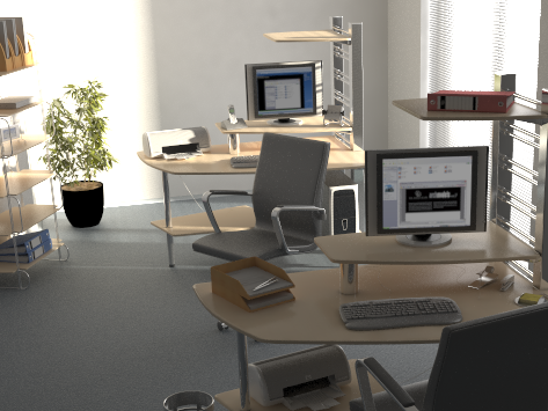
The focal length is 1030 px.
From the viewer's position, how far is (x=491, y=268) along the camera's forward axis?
173 inches

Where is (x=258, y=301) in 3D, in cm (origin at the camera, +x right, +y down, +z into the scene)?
(-6, 40, 421)

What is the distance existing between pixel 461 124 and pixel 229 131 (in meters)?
1.73

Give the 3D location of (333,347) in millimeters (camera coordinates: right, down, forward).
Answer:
(262, 631, 4515)

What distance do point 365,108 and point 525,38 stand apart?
104 inches

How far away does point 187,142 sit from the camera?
6963 mm

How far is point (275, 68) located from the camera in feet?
22.7

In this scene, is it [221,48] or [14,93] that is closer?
[14,93]

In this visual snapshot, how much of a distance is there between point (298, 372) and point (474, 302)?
81 centimetres

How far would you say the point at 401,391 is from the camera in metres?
3.39

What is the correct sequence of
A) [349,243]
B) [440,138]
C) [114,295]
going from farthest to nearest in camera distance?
[440,138] → [114,295] → [349,243]

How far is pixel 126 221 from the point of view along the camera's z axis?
8112mm

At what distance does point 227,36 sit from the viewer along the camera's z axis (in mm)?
8430

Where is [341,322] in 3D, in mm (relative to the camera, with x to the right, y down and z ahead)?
(265, 462, 4024)

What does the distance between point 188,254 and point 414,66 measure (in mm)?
2389

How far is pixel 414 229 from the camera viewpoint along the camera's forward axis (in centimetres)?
440

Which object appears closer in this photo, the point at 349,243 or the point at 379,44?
the point at 349,243

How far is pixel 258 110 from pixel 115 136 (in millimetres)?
1880

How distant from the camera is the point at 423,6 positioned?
25.8 feet

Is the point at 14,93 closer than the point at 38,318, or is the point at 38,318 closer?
the point at 38,318

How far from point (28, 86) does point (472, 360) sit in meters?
5.78

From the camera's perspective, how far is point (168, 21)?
327 inches

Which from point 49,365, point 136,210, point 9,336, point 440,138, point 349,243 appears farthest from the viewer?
point 136,210
